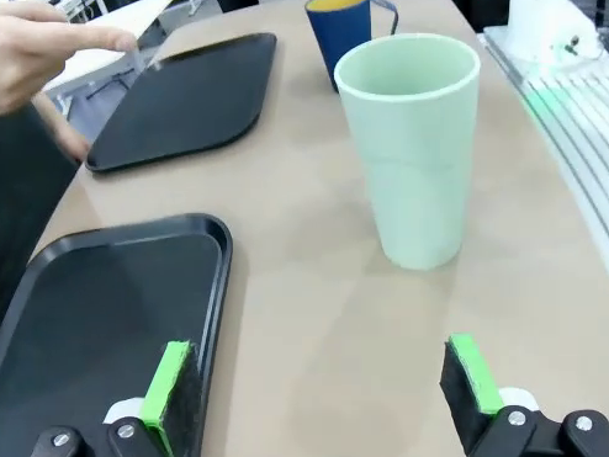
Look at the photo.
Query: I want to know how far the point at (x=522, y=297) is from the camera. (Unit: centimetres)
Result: 29.7 cm.
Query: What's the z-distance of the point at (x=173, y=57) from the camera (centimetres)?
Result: 77.6 cm.
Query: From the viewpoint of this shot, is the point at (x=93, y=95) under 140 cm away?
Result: Nope.
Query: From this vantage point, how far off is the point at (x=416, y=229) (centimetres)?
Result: 30.4 cm.
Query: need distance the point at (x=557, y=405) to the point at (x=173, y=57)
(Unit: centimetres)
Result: 80.5 cm.
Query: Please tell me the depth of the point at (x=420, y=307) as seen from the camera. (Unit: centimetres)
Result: 31.4 cm.
